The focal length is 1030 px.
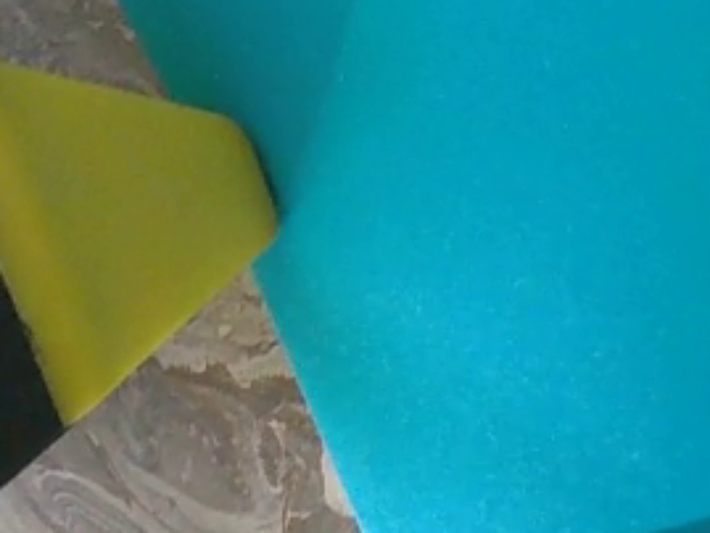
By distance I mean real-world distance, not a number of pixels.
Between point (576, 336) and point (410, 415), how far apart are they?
2.7cm

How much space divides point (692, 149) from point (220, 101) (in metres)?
0.06

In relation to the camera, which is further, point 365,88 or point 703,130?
point 365,88

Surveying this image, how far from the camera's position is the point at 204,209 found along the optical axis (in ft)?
0.37

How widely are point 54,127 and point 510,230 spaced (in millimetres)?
44

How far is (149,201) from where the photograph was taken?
10.7 centimetres

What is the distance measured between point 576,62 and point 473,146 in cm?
1.4

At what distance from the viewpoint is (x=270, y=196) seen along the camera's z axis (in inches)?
4.87

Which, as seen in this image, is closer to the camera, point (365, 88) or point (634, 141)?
point (634, 141)

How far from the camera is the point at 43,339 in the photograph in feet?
0.31

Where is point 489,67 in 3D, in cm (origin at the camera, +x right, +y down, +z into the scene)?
(1.3, -1.8, 9.7)

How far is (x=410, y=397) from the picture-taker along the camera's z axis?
0.12 metres

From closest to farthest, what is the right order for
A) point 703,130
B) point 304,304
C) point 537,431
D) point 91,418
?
point 703,130
point 537,431
point 304,304
point 91,418

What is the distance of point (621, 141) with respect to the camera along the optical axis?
8.9cm

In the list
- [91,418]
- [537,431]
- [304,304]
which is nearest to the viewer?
[537,431]

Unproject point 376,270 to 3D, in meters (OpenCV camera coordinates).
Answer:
(0.002, 0.001, 0.115)

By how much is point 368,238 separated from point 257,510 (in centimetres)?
5.6

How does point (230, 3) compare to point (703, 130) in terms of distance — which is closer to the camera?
point (703, 130)

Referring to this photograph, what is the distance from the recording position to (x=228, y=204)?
4.58 inches

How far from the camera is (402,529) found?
12.4 centimetres

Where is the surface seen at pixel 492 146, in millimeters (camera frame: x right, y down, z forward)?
(13, -11, 99)

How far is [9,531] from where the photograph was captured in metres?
0.22
